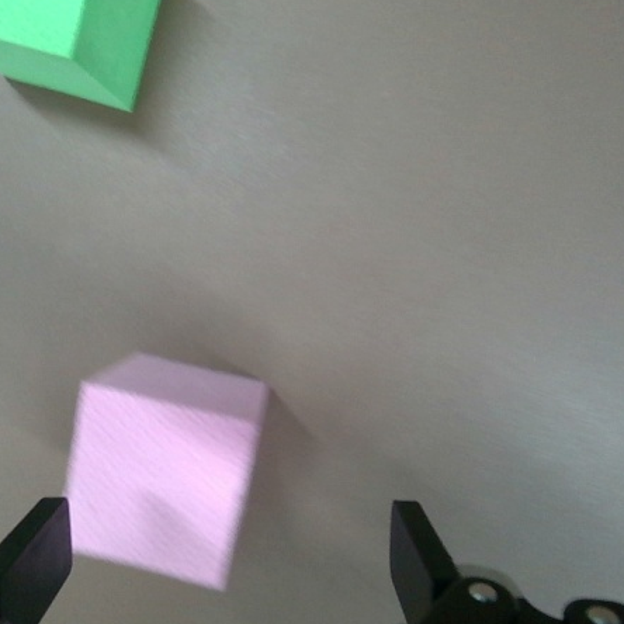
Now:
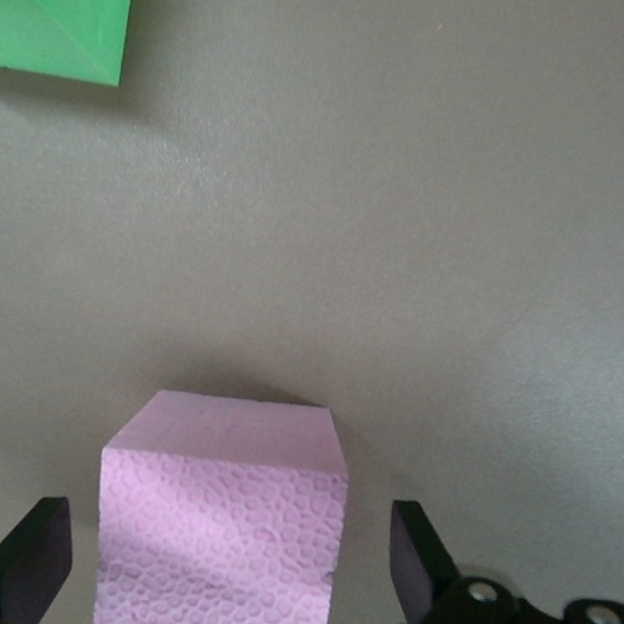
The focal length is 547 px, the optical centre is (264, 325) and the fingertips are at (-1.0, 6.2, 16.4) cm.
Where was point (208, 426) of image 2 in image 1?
[168, 382]
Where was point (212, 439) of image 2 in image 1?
[167, 390]
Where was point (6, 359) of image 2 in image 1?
[20, 316]
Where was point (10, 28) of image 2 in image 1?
[51, 69]
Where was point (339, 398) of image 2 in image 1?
[276, 375]
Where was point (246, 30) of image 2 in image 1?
[235, 79]
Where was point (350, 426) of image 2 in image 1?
[284, 399]
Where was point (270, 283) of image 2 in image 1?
[232, 278]
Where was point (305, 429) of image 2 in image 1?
[242, 394]
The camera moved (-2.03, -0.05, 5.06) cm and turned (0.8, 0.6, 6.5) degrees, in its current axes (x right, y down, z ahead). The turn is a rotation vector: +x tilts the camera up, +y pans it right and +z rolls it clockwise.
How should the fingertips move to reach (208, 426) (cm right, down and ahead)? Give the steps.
Same point in image 1: (168, 382)
Lens distortion: small
With the camera's turn undone = (168, 382) rotated by (-0.8, -0.6, -6.5) degrees = (169, 401)
Shift in x = 169 - 208 = -39 px
Pixels from centre = 169 - 264 = -95 px
Depth = (focal length * move right - pixels from centre * move ahead) / shift = (547 * (-2.03) - (-95) * 5.06) / (-39) = (-1110.41 - (-480.7)) / (-39) = -629.71 / (-39) = 16.1 cm
Right of the camera = (x - centre x) * depth / focal length = (208 - 264) * 16.1 / 547 = -1.6 cm
Down from the camera = (y - centre y) * depth / focal length = (426 - 325) * 16.1 / 547 = 3.0 cm
From the fingertips = (right, down, depth) - fingertips = (-1.6, 3.0, 16.1) - (-1.0, 6.2, 16.4) = (-0.6, -3.2, -0.3) cm
If I closed now, would that point be between the fingertips? no
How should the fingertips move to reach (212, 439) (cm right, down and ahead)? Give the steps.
Same point in image 1: (167, 390)
Lens distortion: small
With the camera's turn undone = (167, 390) rotated by (-0.8, -0.6, -6.5) degrees = (169, 409)
Shift in x = 169 - 212 = -43 px
Pixels from centre = 169 - 264 = -95 px
Depth = (focal length * move right - pixels from centre * move ahead) / shift = (547 * (-2.03) - (-95) * 5.06) / (-43) = (-1110.41 - (-480.7)) / (-43) = -629.71 / (-43) = 14.6 cm
Right of the camera = (x - centre x) * depth / focal length = (212 - 264) * 14.6 / 547 = -1.4 cm
Down from the camera = (y - centre y) * depth / focal length = (439 - 325) * 14.6 / 547 = 3.0 cm
From the fingertips = (right, down, depth) - fingertips = (-1.4, 3.0, 14.6) - (-1.0, 6.2, 16.4) = (-0.4, -3.2, -1.8) cm
If I closed now, would that point be between the fingertips? no
